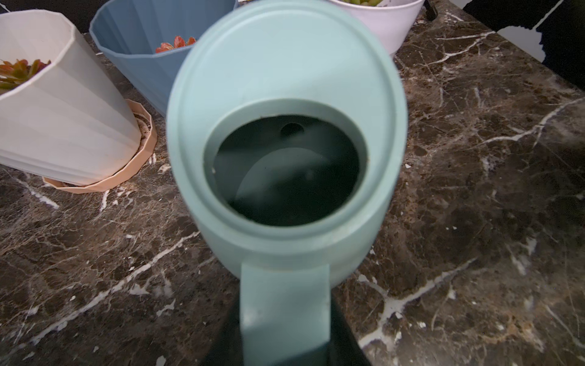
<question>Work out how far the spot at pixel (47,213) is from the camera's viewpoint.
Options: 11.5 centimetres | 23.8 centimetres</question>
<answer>23.8 centimetres</answer>
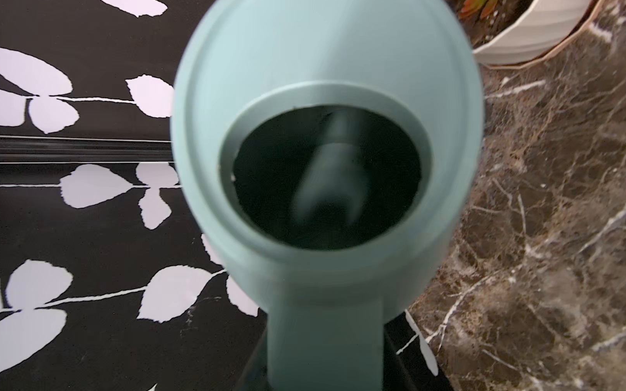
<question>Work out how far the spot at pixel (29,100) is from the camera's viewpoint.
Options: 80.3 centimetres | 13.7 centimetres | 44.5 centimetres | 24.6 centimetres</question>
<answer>44.5 centimetres</answer>
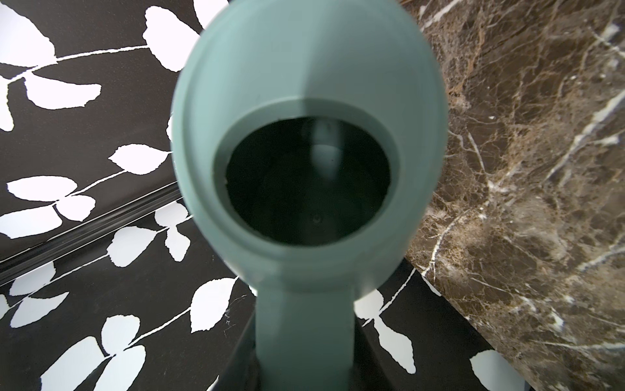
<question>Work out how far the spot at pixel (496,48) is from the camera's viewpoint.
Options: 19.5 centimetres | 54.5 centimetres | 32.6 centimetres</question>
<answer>19.5 centimetres</answer>
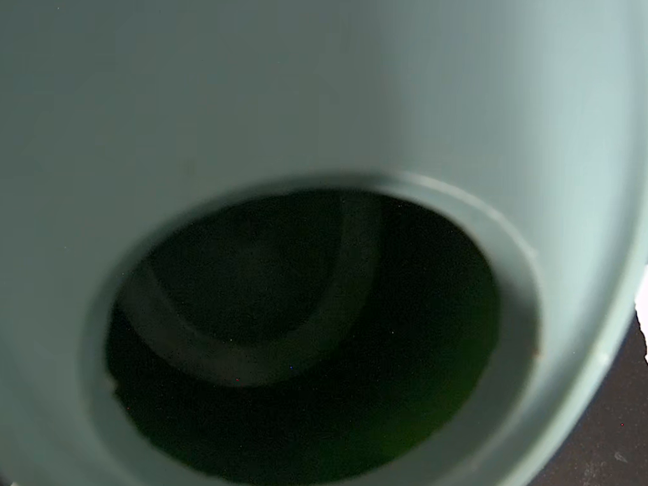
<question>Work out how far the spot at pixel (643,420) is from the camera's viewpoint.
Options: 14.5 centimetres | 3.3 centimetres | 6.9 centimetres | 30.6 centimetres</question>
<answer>30.6 centimetres</answer>
